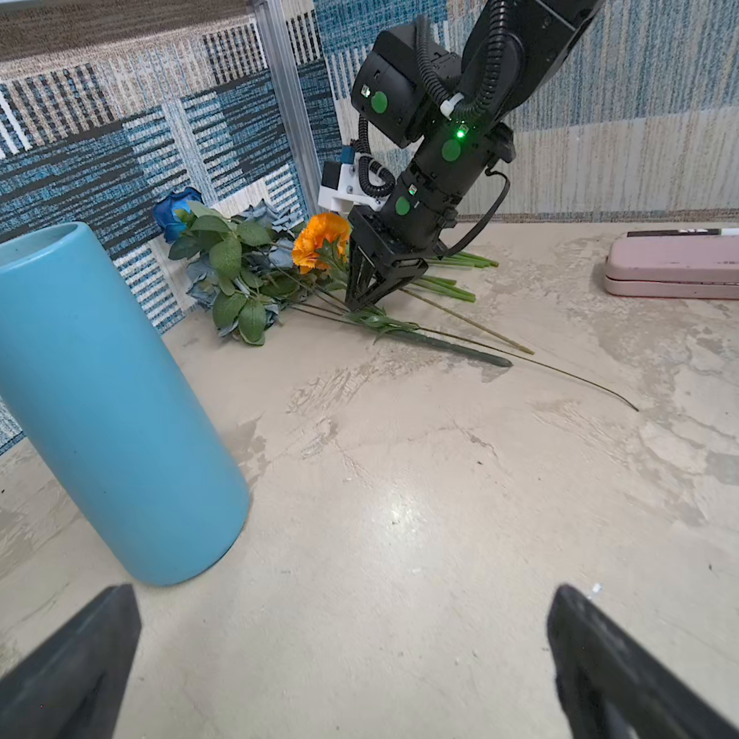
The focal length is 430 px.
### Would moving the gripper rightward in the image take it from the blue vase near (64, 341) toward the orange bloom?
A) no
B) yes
B

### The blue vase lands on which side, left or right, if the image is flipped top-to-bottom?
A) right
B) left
B

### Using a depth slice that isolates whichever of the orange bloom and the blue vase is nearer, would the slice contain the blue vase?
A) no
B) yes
B

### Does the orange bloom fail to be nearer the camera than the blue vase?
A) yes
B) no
A

